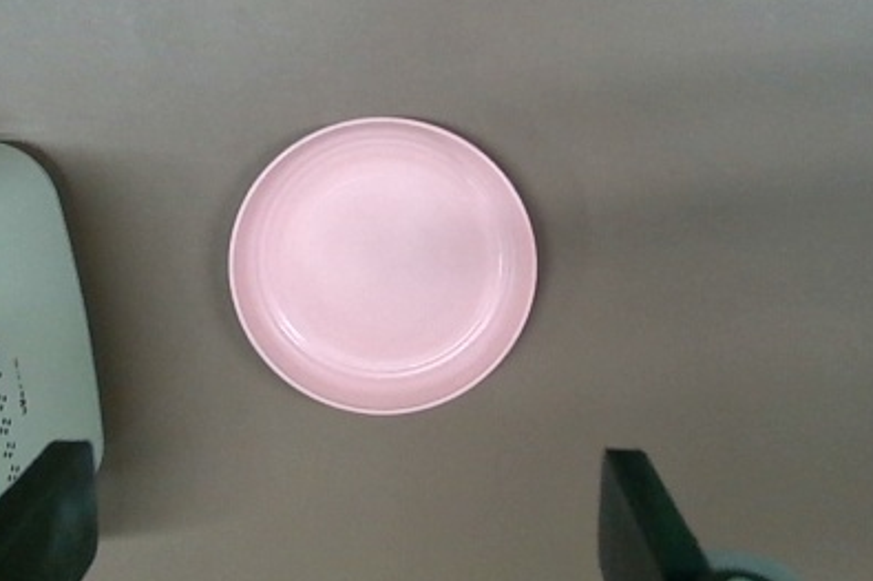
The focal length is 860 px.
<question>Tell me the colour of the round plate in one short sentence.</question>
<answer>The plate is pale pink.</answer>
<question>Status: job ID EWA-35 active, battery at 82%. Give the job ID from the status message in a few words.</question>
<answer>Job ID EWA-35</answer>
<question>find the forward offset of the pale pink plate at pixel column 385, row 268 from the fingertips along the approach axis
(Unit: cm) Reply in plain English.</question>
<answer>40 centimetres forward.</answer>
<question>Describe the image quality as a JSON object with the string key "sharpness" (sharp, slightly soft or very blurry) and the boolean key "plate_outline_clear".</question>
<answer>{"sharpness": "slightly soft", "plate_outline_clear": true}</answer>
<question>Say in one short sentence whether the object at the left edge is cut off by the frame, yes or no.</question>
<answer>Yes, the object at the left edge is cut off by the frame.</answer>
